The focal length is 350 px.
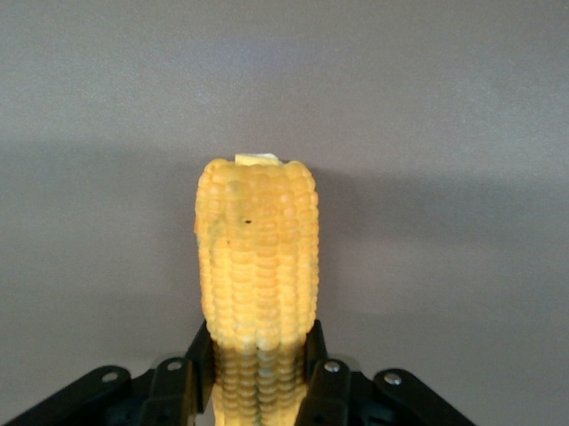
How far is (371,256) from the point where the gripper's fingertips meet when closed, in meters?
0.065

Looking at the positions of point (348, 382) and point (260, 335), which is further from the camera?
point (260, 335)

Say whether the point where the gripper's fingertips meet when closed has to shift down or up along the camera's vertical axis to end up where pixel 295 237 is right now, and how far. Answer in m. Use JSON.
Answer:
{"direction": "up", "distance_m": 0.051}

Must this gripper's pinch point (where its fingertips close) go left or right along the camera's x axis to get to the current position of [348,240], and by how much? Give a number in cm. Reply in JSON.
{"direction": "right", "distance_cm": 4.0}

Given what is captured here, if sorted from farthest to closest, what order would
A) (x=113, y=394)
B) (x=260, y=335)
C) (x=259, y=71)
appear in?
(x=259, y=71)
(x=260, y=335)
(x=113, y=394)

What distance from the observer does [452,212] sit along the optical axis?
0.160 meters

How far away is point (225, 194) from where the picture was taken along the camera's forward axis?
0.121 meters

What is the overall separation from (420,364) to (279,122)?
14.0 cm

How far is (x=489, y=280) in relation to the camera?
166 mm

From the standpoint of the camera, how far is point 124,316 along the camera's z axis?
173 millimetres

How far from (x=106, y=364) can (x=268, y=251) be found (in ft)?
0.406

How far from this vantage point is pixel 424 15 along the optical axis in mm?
144

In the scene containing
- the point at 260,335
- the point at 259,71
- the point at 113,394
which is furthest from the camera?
the point at 259,71

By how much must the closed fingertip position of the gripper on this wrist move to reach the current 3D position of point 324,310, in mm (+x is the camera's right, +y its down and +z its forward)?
(30, -12, 7)

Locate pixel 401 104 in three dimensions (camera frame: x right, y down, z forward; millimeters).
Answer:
(51, -49, 151)

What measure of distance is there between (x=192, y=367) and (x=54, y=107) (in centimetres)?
13.0

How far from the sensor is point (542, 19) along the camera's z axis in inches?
5.66

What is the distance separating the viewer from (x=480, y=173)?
15.6 cm

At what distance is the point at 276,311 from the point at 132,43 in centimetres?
13.0

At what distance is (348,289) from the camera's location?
0.168 m

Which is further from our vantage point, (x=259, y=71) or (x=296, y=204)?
(x=259, y=71)

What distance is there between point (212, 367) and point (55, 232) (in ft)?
0.332

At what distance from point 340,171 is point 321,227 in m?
0.028

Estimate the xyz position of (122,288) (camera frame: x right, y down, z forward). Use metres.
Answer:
(-0.082, 0.037, 0.170)

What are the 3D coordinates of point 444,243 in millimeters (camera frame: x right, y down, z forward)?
(75, 14, 163)

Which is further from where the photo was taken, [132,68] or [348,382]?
[132,68]

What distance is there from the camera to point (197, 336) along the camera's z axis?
13.9cm
